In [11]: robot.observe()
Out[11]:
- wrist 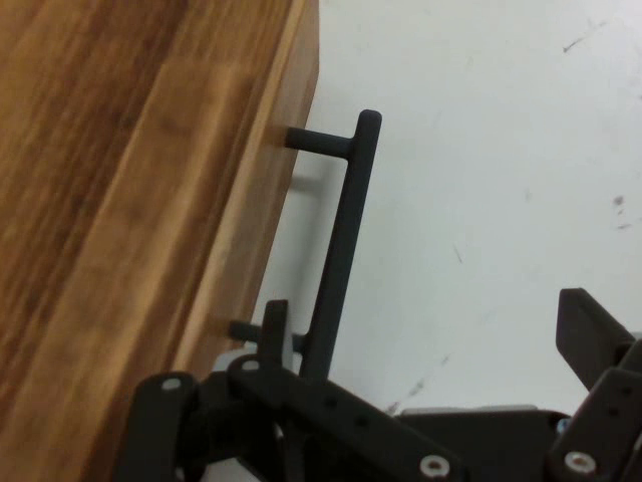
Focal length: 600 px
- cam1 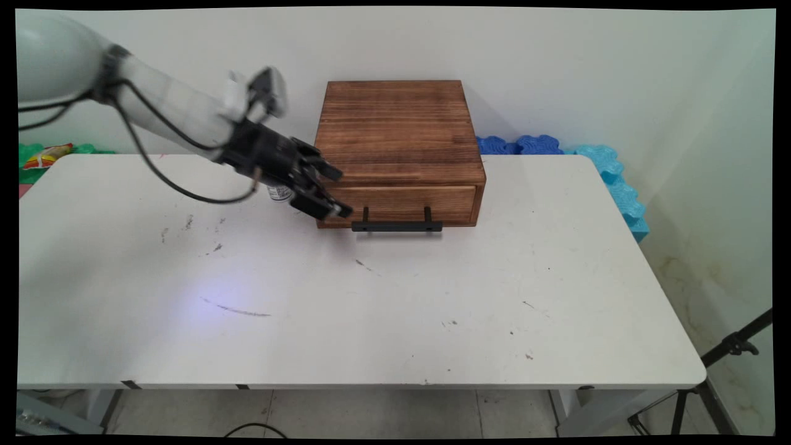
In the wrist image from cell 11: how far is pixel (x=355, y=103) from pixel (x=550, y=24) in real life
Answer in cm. 15.8
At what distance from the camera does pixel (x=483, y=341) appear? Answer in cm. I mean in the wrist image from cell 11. 33.9
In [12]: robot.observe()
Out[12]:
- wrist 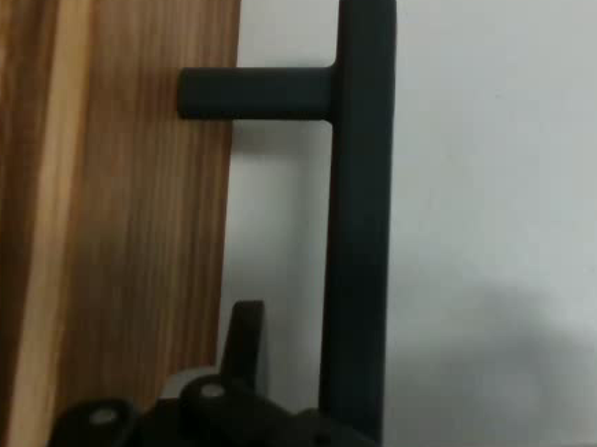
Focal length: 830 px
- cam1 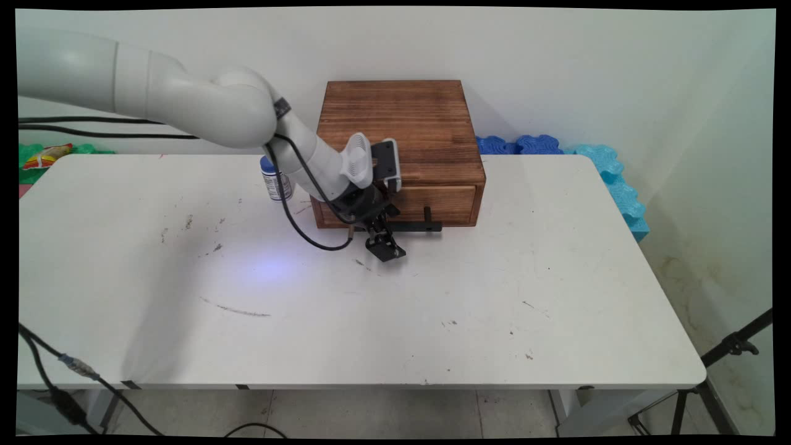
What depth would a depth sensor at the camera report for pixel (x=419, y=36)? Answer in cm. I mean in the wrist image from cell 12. 25.9
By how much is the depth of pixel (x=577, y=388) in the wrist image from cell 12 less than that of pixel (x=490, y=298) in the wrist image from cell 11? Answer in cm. 12.0
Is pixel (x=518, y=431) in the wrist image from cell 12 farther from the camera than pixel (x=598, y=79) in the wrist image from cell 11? No.
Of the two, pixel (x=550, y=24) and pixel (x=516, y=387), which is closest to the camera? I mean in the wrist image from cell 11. pixel (x=516, y=387)
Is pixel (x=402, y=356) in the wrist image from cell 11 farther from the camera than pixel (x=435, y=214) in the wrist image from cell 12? Yes.
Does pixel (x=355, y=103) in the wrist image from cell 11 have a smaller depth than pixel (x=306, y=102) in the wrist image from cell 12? No.
